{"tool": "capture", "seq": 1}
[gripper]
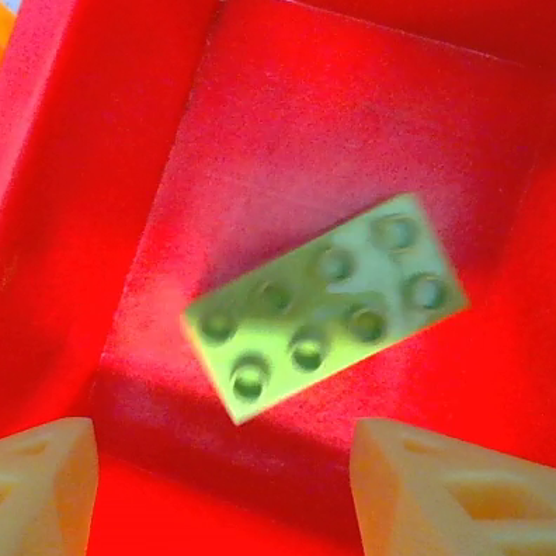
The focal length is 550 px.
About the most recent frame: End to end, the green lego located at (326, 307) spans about 63mm.
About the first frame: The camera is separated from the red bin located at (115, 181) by 125mm.
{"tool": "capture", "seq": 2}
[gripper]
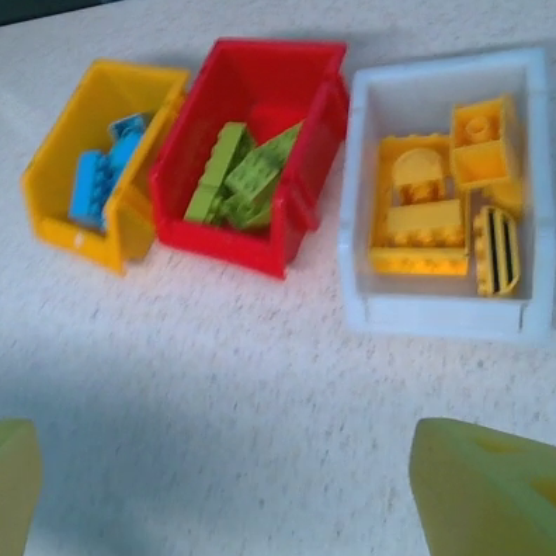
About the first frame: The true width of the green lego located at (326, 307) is 31mm.
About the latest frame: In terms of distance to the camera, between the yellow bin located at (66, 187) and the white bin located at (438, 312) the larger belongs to the yellow bin.
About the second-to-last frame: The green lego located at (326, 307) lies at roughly 132mm from the camera.
